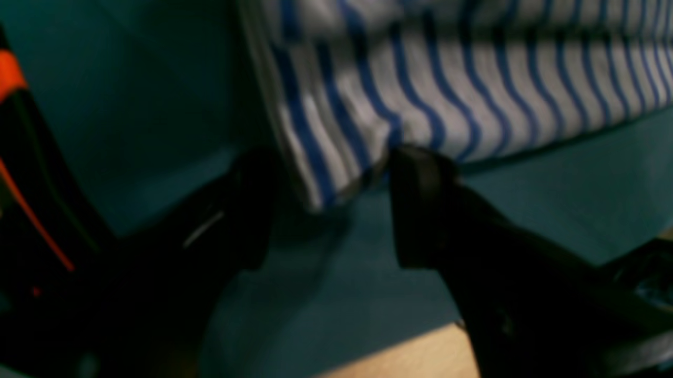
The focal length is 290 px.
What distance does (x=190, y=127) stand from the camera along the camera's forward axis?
10.3 cm

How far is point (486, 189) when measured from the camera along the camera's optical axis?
0.477ft

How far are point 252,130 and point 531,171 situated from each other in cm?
14.2

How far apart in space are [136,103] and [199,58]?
2.7 cm

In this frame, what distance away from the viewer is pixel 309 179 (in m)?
0.10

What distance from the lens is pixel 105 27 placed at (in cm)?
9.3

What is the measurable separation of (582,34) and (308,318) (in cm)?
19.0

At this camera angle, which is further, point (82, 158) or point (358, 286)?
point (358, 286)

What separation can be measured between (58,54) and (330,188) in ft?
0.32

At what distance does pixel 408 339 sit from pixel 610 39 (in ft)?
0.61

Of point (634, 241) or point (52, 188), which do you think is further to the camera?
point (634, 241)

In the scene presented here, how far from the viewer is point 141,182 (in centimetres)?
10.2

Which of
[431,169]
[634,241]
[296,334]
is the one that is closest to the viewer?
[431,169]

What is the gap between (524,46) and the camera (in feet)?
0.43

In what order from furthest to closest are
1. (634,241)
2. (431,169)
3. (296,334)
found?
(634,241) > (296,334) > (431,169)

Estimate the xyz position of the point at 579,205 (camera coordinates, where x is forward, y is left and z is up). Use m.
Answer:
(0.162, -0.135, -0.008)

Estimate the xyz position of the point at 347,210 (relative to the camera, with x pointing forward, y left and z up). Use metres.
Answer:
(0.125, -0.002, -0.008)

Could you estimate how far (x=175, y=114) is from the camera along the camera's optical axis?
0.10 metres

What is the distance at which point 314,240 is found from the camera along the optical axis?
0.12 meters

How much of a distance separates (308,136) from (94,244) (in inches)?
3.26

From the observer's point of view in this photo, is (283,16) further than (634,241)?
No

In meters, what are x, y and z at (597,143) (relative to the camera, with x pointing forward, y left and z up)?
(0.159, -0.144, 0.028)

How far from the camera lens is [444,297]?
0.473 feet
